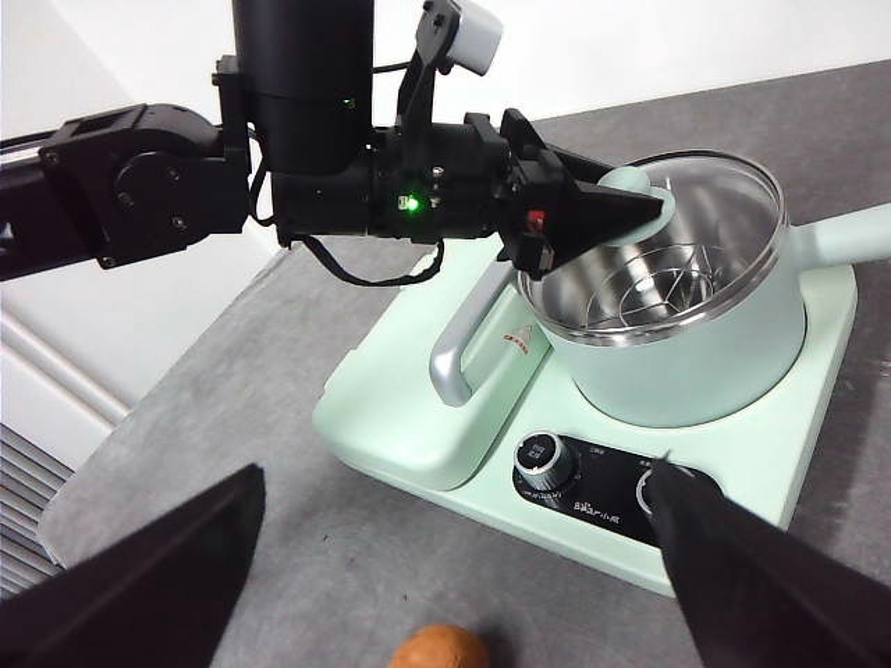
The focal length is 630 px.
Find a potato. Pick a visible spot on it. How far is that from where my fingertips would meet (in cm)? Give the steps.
Where the fingertips would meet: pixel (461, 482), depth ~ 12.3 cm
Potato: pixel (439, 649), depth ~ 36.9 cm
Forward = object depth - fingertip depth = 36.9 - 12.3 = 24.6 cm
Right of the fingertips ~ -1.1 cm
Down from the fingertips ~ 15.6 cm
Distance = sqrt(forward**2 + right**2 + down**2) = sqrt(24.6**2 + (-1.1)**2 + 15.6**2) = 29.2 cm
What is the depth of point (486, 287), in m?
0.451
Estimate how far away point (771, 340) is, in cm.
34.9
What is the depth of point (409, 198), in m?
0.305
